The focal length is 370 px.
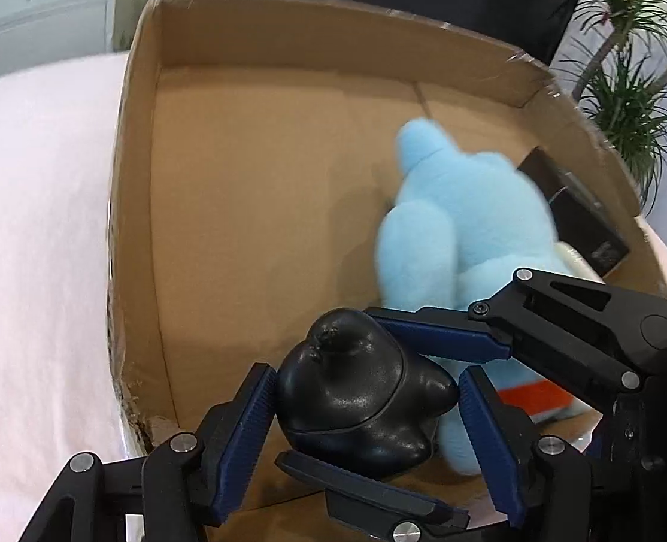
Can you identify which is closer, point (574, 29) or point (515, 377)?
point (515, 377)

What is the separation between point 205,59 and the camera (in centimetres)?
27.2

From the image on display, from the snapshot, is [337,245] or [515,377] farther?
[337,245]

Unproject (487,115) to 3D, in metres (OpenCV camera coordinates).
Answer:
(0.174, -0.180, 0.371)

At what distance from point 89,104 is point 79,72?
19.0 centimetres

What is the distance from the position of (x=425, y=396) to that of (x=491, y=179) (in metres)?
0.15

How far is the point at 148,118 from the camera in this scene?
0.22 metres

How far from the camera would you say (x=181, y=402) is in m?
0.17

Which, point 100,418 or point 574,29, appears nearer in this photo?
point 100,418

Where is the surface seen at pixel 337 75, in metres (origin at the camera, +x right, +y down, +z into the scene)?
(0.001, -0.190, 0.324)

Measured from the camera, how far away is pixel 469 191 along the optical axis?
19.4 centimetres

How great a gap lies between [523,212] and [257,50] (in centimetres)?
25.6

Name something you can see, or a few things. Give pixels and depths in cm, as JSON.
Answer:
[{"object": "light blue plush toy", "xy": [458, 229], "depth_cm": 18.5}, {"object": "open cardboard box", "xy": [135, 169], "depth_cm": 17.9}, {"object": "glossy black lidded pot", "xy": [357, 397], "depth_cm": 10.2}, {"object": "flat black carton", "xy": [578, 206], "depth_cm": 24.2}]

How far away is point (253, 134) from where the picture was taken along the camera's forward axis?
263 millimetres

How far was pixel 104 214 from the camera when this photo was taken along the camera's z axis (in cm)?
28.9

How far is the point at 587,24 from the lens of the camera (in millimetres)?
974

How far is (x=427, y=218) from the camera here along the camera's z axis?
0.18 m

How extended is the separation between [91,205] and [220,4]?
0.695 ft
